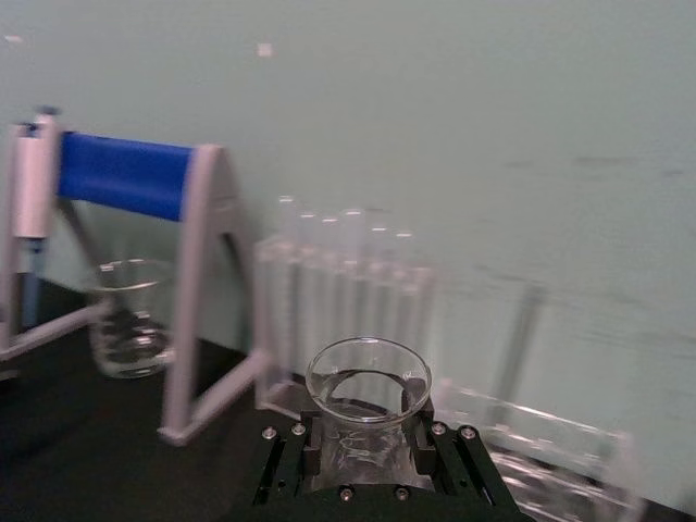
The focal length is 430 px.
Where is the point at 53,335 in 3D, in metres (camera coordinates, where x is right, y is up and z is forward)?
(-0.379, -0.097, 0.551)

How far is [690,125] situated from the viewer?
0.286m

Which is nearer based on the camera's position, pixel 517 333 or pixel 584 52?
pixel 584 52

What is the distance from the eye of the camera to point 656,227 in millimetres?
312

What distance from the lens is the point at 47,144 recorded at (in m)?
0.432

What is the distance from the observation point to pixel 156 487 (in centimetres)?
35.7

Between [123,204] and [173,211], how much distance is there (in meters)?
0.067

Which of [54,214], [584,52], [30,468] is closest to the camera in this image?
[584,52]

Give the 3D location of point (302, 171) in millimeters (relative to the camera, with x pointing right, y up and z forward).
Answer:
(-43, 92, 436)

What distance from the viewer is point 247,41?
0.420 metres

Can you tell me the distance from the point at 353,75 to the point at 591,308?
28.4cm

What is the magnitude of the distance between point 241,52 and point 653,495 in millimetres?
561

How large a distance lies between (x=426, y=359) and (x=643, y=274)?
0.666 feet

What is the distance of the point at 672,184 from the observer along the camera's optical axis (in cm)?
30.0

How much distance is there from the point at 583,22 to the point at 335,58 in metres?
0.197

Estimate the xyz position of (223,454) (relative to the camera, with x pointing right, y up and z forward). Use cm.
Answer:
(-11.3, -18.0, 39.6)

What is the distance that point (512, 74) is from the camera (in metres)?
0.324

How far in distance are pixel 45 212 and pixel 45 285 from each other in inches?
12.59

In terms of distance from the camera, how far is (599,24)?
0.292 meters

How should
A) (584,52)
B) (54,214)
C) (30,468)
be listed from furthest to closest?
1. (54,214)
2. (30,468)
3. (584,52)

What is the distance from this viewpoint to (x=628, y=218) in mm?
318

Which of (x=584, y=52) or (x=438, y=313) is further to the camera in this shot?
(x=438, y=313)
